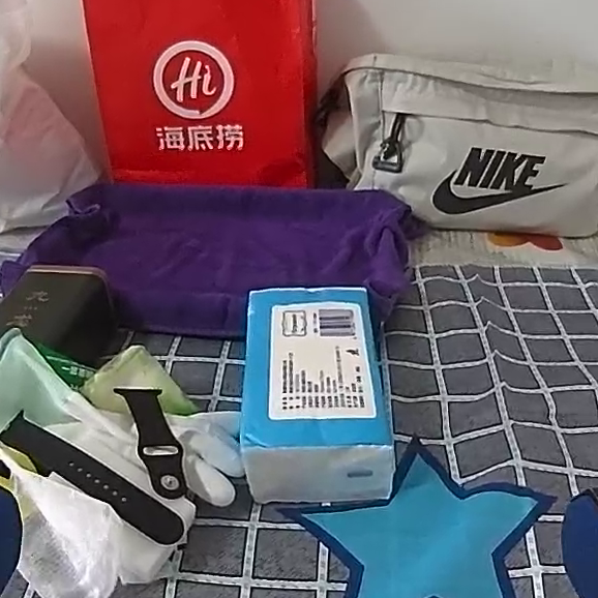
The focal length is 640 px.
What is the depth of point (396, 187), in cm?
65.5
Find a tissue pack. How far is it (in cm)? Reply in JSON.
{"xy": [317, 389], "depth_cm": 39.3}
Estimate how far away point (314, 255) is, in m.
0.62
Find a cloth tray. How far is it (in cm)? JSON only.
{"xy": [218, 255], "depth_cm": 62.8}
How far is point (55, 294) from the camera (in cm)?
47.8
